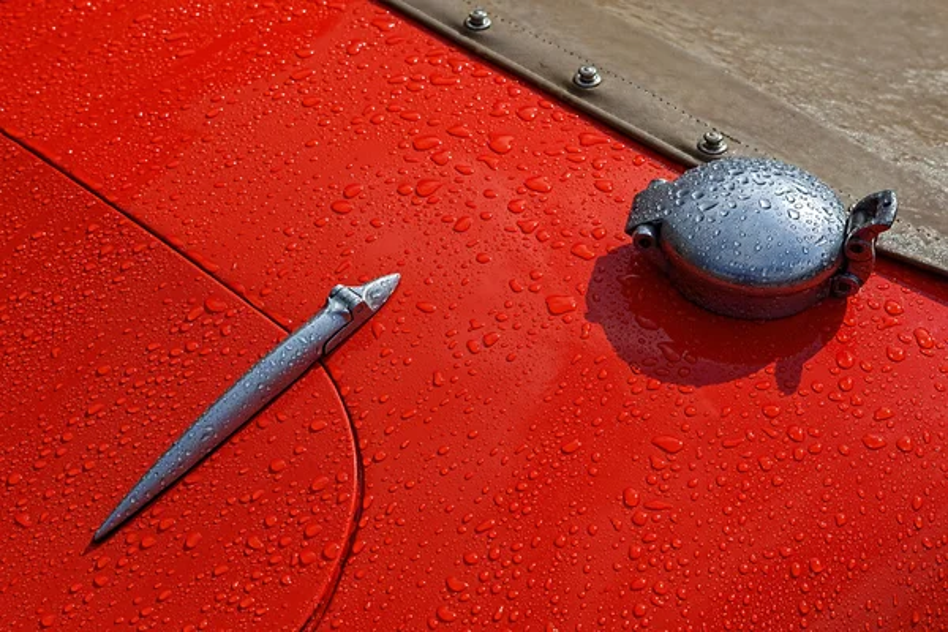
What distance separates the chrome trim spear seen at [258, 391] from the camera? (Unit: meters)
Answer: about 0.596 meters
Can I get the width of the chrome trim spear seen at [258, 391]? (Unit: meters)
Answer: about 0.015 meters
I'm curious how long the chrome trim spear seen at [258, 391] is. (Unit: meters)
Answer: about 0.164 meters
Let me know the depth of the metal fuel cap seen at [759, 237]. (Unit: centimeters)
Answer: about 58.5 centimeters
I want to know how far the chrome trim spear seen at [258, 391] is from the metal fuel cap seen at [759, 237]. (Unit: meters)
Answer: about 0.212 meters
